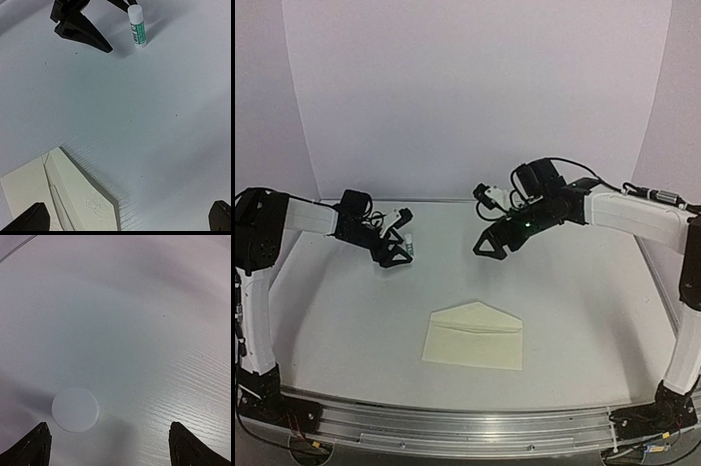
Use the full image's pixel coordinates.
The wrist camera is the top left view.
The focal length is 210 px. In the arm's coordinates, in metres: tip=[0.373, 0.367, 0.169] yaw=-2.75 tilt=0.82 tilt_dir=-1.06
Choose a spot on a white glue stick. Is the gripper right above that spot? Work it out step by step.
White glue stick: at (137, 25)
Where the gripper would land: (146, 196)
Gap right in the picture ≈ 0.000 m
Gap up in the picture ≈ 0.227 m
Picture right, in the arm's axes = (cos(yaw), sin(yaw)) = (cos(-2.75), sin(-2.75)) = (-0.924, -0.382)
Picture up, in the arm's axes = (-sin(yaw), cos(yaw)) = (0.382, -0.924)
Move = gap right × picture right + gap up × picture up = 0.000 × (-0.924, -0.382) + 0.227 × (0.382, -0.924) = (0.087, -0.210) m
Target = tip + move = (0.373, 0.367) + (0.087, -0.210) = (0.460, 0.157) m
Distance to move = √(0.087² + (-0.210)²) = 0.227 m
Lined up (within 0.02 m)? 0.227 ≥ 0.02, so no
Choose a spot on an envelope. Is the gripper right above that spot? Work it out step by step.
Envelope: at (72, 206)
Where the gripper would land: (146, 196)
Gap right in the picture ≈ -0.104 m
Gap up in the picture ≈ -0.018 m
Picture right, in the arm's axes = (cos(yaw), sin(yaw)) = (cos(-2.75), sin(-2.75)) = (-0.924, -0.382)
Picture up, in the arm's axes = (-sin(yaw), cos(yaw)) = (0.382, -0.924)
Move = gap right × picture right + gap up × picture up = -0.104 × (-0.924, -0.382) + (-0.018) × (0.382, -0.924) = (0.089, 0.056) m
Target = tip + move = (0.373, 0.367) + (0.089, 0.056) = (0.462, 0.423) m
Distance to move = √(0.089² + 0.056²) = 0.105 m
Lined up (within 0.02 m)? 0.105 ≥ 0.02, so no
